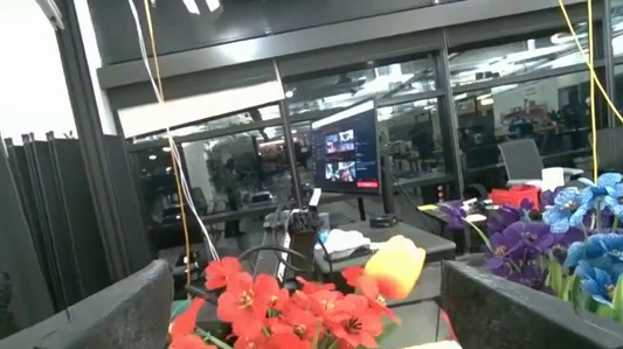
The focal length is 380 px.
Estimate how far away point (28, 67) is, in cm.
254.2
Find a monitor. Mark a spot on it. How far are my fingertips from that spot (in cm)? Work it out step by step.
Where the fingertips would meet: at (315, 273), depth ≈ 10.9 cm
Monitor: at (343, 133), depth ≈ 140.5 cm
Ahead = object depth − fingertip depth = 140.5 − 10.9 = 129.6 cm
Right of the fingertips ≈ 23.0 cm
Down from the fingertips ≈ -30.2 cm
Distance = √(ahead² + right² + down²) = √(129.6² + 23.0² + (-30.2)²) = 135.0 cm
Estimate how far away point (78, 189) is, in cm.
269.4
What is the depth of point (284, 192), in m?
3.64
